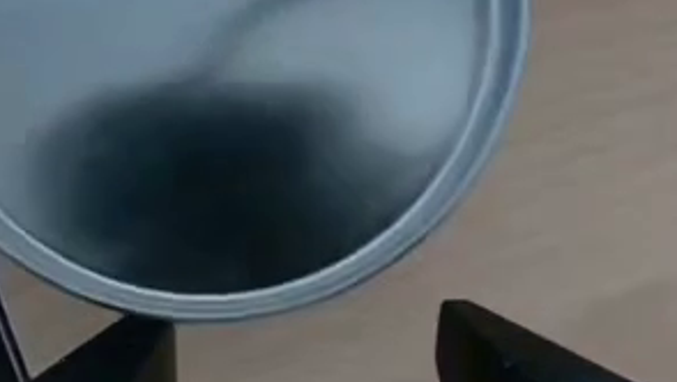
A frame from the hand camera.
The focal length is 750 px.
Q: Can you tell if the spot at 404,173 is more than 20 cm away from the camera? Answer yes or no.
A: no
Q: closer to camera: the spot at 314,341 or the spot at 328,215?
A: spot at 328,215
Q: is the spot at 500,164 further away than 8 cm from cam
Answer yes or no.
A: yes
